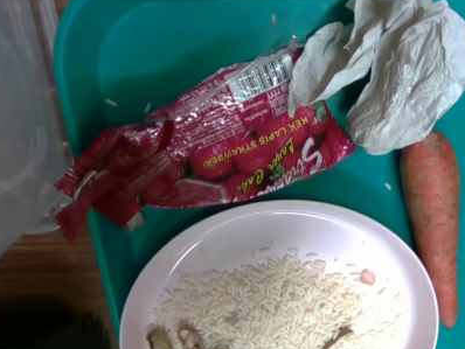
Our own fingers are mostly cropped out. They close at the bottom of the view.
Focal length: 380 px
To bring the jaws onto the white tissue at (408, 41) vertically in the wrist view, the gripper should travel 6 cm up.
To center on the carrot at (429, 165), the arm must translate right.
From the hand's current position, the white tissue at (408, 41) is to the right.
